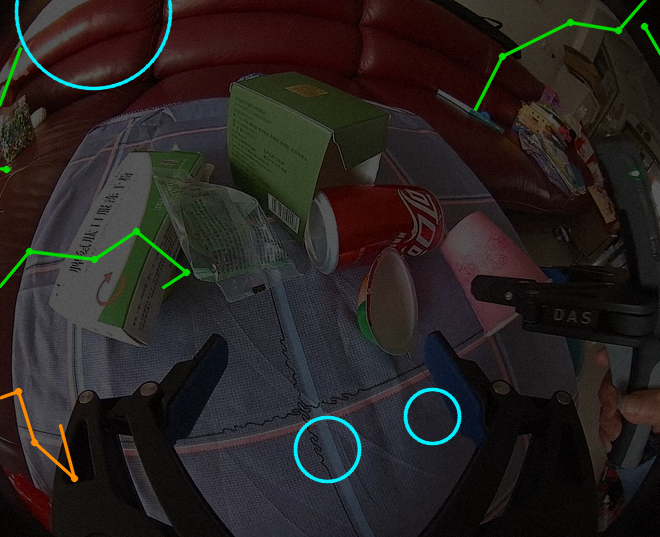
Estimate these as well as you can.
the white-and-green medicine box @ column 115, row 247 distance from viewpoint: 10.9 centimeters
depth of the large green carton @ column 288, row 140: 13.1 centimeters
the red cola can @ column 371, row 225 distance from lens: 14.7 centimeters
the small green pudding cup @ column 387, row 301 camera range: 15.2 centimeters
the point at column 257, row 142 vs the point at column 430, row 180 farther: the point at column 430, row 180
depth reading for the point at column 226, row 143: 23.7 centimeters
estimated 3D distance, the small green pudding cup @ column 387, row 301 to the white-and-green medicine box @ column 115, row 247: 16.7 centimeters
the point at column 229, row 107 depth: 14.4 centimeters
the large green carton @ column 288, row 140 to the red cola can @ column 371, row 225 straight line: 6.9 centimeters
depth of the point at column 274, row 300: 16.2 centimeters
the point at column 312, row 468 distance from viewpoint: 11.2 centimeters
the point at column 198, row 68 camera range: 52.0 centimeters
